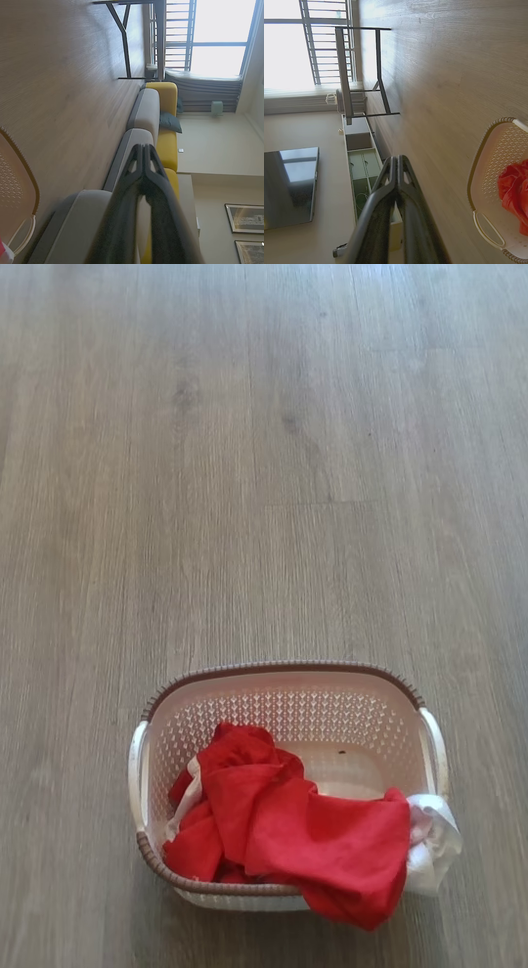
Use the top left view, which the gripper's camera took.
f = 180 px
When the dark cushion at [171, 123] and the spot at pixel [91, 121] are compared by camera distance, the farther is the dark cushion at [171, 123].
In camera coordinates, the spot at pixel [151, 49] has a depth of 3.63 meters.
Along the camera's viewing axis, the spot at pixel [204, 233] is 2.19 meters out.
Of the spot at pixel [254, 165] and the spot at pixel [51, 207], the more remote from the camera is the spot at pixel [254, 165].
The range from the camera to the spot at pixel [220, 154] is 2.87 meters.
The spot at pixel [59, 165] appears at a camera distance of 0.88 meters.
